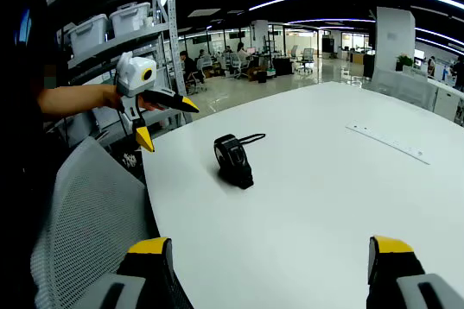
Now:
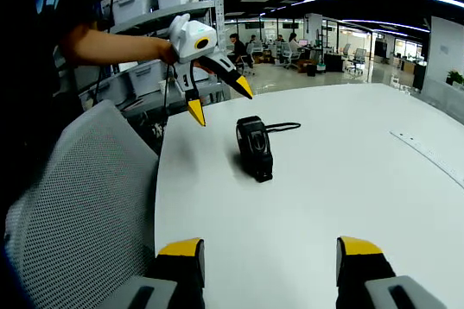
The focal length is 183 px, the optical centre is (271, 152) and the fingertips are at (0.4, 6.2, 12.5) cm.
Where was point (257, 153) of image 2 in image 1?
[237, 165]
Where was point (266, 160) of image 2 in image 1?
[246, 170]
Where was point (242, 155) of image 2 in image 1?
[222, 169]
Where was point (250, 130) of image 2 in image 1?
[229, 147]
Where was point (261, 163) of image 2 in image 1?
[242, 173]
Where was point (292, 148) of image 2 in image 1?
[264, 156]
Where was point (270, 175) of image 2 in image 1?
[252, 182]
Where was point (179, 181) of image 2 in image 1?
[172, 202]
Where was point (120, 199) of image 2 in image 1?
[124, 230]
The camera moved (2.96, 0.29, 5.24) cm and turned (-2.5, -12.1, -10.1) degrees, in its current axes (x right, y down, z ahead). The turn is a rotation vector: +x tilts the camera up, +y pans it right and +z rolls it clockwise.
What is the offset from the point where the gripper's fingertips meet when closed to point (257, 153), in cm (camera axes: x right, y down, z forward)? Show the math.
In image 1: (237, 165)
Lens distortion: small
Corrected for the turn = (237, 165) rotated by (2.5, 12.1, 10.1) degrees = (275, 154)
Disparity in x = 275 - 257 = 18 px
Pixels from centre = 275 - 271 = 4 px
Depth = (focal length × move right - pixels from centre × move ahead) / disparity = (183 × 2.96 - 4 × 5.24) / 18 = (541.68 - 20.96) / 18 = 520.72 / 18 = 28.9 cm
Right of the camera = (x - centre x) × depth / focal length = (257 - 271) × 28.9 / 183 = -2.2 cm
Down from the camera = (y - centre y) × depth / focal length = (153 - 152) × 28.9 / 183 = 0.2 cm
Offset = (right, down, depth) - fingertips = (-2.2, 0.2, 28.9) - (0.4, 6.2, 12.5) = (-2.6, -6.0, 16.4) cm
Would the fingertips close on that exact spot? no
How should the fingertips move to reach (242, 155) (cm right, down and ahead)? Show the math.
In image 1: (222, 169)
Lens distortion: small
Corrected for the turn = (222, 169) rotated by (2.5, 12.1, 10.1) degrees = (260, 155)
Disparity in x = 260 - 242 = 18 px
Pixels from centre = 260 - 271 = -11 px
Depth = (focal length × move right - pixels from centre × move ahead) / disparity = (183 × 2.96 - (-11) × 5.24) / 18 = (541.68 - (-57.64)) / 18 = 599.32 / 18 = 33.3 cm
Right of the camera = (x - centre x) × depth / focal length = (242 - 271) × 33.3 / 183 = -5.3 cm
Down from the camera = (y - centre y) × depth / focal length = (155 - 152) × 33.3 / 183 = 0.5 cm
Offset = (right, down, depth) - fingertips = (-5.3, 0.5, 33.3) - (0.4, 6.2, 12.5) = (-5.7, -5.7, 20.8) cm
Would the fingertips close on that exact spot? no
